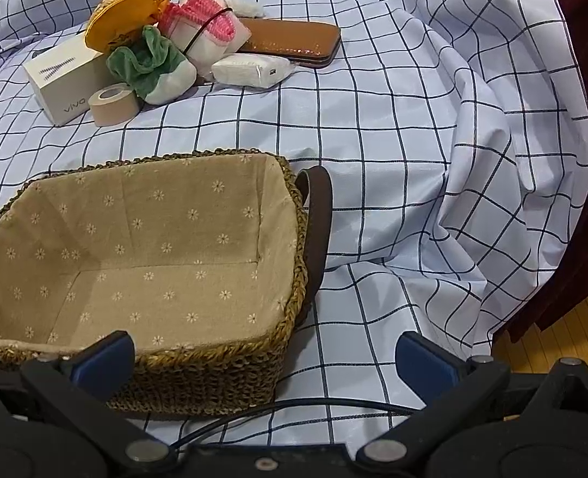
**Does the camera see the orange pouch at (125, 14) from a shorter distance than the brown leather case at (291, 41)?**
yes

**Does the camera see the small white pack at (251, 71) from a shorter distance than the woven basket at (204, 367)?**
no

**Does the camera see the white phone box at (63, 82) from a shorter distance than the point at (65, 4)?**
yes

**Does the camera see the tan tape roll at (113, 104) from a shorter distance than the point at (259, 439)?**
no

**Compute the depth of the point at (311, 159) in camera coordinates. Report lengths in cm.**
about 32.6 cm

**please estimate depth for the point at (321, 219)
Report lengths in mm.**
about 217 mm

